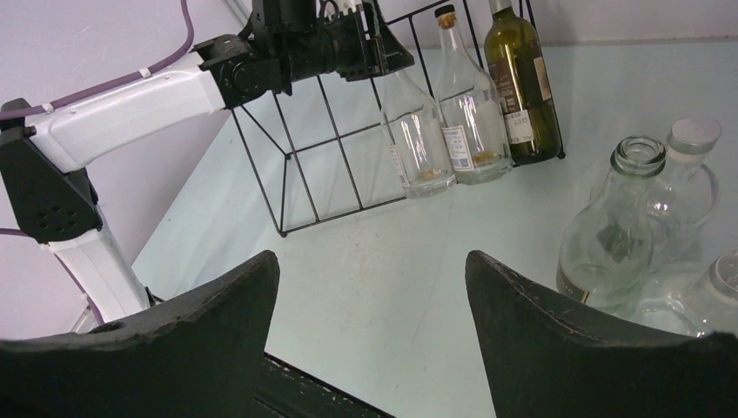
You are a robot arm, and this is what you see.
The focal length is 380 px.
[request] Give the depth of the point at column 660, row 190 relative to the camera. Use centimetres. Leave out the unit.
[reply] 36.8
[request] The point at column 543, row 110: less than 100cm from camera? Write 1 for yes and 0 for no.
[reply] 1
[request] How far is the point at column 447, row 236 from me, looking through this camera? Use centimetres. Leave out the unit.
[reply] 59.9
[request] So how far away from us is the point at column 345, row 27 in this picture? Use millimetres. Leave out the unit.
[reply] 463
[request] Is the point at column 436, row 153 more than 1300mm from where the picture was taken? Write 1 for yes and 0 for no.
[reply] 0
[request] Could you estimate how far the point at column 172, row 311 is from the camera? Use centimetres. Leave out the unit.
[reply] 8.5
